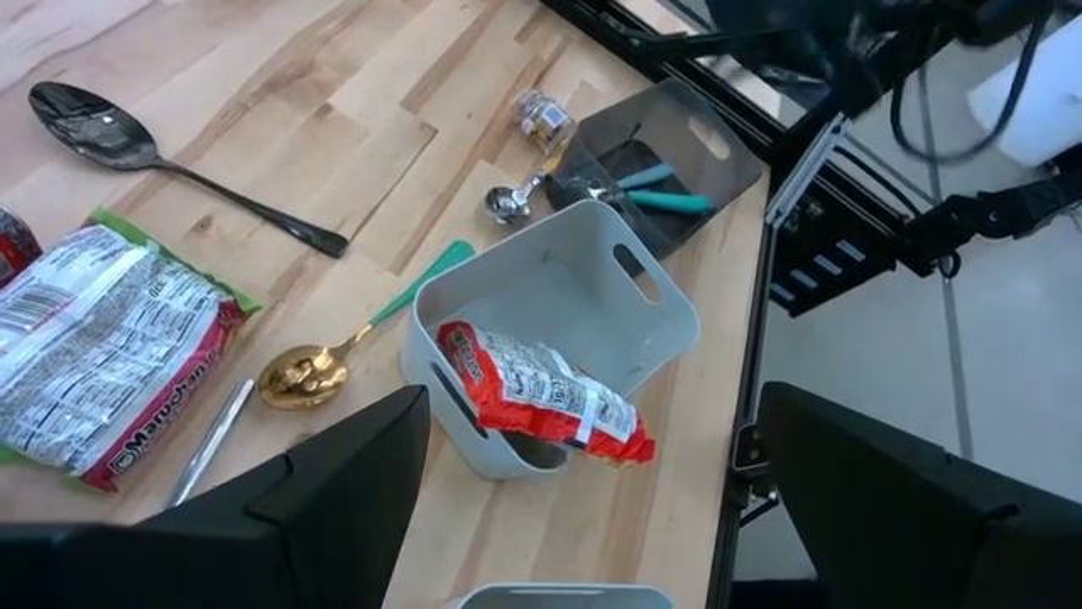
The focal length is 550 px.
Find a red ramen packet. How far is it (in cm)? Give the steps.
Position in the image: (535, 398)
Opposite edges: (456, 369), (639, 422)
Size in the image = √((639 - 456)² + (422 - 369)²) = 191 px
Real size ≈ 11.4 cm
Distance = focal length · real size / size in the image = 550 · 11.4 / 191 = 32.8 cm
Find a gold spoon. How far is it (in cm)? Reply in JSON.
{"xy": [301, 378], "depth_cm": 32.9}
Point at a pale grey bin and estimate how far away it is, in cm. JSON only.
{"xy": [546, 290], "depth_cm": 46.4}
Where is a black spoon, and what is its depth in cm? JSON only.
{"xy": [80, 117], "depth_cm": 33.8}
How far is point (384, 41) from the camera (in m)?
0.515
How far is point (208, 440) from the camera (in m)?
0.314
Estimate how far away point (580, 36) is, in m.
0.658
